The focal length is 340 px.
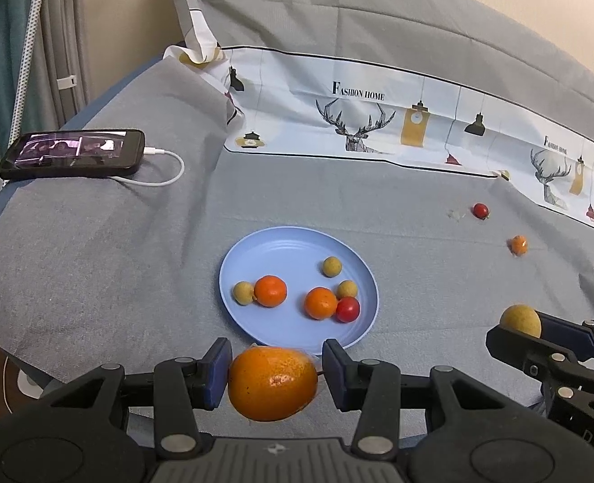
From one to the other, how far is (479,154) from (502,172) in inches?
3.62

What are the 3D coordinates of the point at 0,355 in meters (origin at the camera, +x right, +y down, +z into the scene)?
(-0.871, 0.317, 0.652)

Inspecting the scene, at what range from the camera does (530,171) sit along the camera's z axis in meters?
0.791

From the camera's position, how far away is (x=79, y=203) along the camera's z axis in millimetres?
255

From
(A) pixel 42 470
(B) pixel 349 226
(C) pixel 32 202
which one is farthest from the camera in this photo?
(B) pixel 349 226

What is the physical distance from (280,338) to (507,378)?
32.7cm

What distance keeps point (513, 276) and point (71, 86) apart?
3.373 ft

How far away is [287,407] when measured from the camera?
0.115 meters

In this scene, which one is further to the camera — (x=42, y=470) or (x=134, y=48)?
(x=134, y=48)

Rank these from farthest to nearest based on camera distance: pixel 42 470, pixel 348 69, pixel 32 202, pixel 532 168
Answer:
1. pixel 532 168
2. pixel 348 69
3. pixel 32 202
4. pixel 42 470

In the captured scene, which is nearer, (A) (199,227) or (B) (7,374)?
(A) (199,227)

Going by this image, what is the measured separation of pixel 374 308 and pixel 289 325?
0.350 feet

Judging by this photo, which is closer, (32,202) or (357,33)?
(32,202)

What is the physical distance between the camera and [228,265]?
1.334ft

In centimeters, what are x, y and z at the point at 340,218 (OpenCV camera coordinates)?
(7.2, -3.7, 55.0)

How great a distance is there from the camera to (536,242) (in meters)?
0.608

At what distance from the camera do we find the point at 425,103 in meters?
0.714

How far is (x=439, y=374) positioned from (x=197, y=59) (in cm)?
58.6

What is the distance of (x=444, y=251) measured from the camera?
1.765 ft

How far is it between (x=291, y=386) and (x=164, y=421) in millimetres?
62

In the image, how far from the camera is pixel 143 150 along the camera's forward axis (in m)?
0.315

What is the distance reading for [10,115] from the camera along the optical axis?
0.601 metres

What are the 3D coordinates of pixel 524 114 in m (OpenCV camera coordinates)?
(0.603, -0.344, 0.693)
